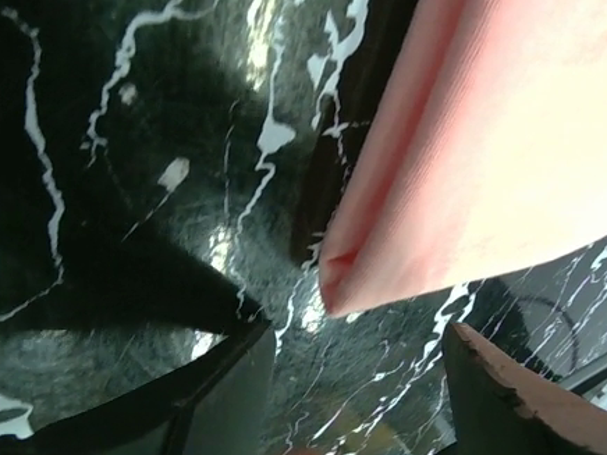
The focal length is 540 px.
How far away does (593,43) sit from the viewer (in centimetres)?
12.2

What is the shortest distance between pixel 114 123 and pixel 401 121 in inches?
2.19

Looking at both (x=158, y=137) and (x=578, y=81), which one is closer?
(x=158, y=137)

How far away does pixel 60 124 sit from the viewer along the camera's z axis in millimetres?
87

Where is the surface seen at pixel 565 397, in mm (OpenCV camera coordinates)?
(44, 29, 86)

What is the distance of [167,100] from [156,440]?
0.053m

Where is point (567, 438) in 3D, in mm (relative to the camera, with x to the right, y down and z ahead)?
(34, 27, 65)

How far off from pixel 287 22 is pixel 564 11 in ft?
0.192

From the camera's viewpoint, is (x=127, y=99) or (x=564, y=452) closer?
(x=564, y=452)

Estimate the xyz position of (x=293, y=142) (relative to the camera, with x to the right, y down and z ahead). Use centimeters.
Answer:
(-0.2, -1.7, 11.3)

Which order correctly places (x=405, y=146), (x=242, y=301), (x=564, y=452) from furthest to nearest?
1. (x=242, y=301)
2. (x=405, y=146)
3. (x=564, y=452)

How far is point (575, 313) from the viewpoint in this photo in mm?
336

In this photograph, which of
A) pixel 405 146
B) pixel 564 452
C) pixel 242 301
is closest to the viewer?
pixel 564 452

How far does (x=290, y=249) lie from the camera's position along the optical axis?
0.444ft

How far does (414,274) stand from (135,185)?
3.12 inches

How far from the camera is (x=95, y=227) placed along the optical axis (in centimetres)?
10.2

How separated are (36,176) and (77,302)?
0.101 feet

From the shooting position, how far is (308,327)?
0.164 m

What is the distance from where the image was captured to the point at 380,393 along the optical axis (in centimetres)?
23.3

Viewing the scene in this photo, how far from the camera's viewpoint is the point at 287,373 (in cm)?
17.6

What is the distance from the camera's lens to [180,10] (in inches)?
3.36

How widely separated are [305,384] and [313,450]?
63 millimetres

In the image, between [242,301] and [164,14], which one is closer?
[164,14]
